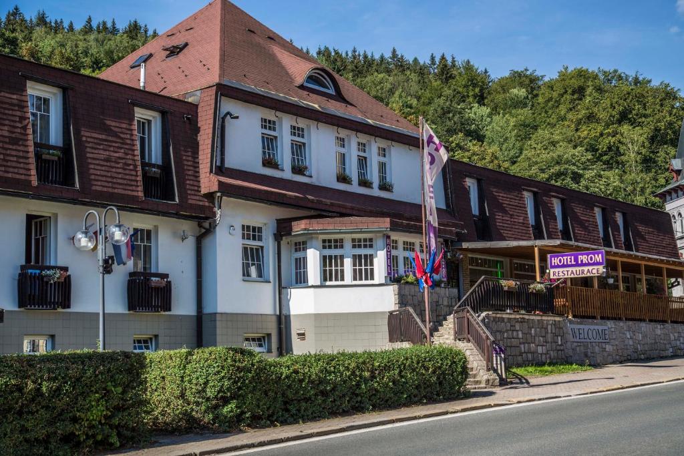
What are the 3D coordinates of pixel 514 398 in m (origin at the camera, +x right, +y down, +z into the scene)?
(3.87, 3.85, 18.77)

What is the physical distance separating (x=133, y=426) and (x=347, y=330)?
39.1 feet

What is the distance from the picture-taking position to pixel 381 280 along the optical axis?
82.3ft

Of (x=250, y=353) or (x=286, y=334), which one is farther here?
(x=286, y=334)

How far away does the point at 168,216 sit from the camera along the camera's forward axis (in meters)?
21.8

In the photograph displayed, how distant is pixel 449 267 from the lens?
30.6 metres

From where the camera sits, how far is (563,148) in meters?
66.0

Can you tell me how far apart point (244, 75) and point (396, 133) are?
604cm

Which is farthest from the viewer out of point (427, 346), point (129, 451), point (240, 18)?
point (240, 18)

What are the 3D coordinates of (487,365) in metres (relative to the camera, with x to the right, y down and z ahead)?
(3.77, 3.57, 21.64)

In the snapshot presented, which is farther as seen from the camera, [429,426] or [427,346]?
[427,346]

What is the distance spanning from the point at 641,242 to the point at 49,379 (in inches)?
1362

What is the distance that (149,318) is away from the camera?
2134cm

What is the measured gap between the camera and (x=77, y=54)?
7756 centimetres

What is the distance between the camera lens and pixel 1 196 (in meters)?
18.8

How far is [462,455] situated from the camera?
36.9 ft

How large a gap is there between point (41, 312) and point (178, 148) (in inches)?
231

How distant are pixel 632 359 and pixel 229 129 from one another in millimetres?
17639

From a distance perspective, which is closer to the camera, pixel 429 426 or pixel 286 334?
pixel 429 426

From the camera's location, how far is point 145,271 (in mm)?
21797

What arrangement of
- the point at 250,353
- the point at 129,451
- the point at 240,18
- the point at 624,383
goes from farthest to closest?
the point at 240,18
the point at 624,383
the point at 250,353
the point at 129,451

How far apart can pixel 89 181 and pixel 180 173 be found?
2832 millimetres

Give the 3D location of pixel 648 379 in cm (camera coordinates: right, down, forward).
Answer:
(846, 419, 2303)
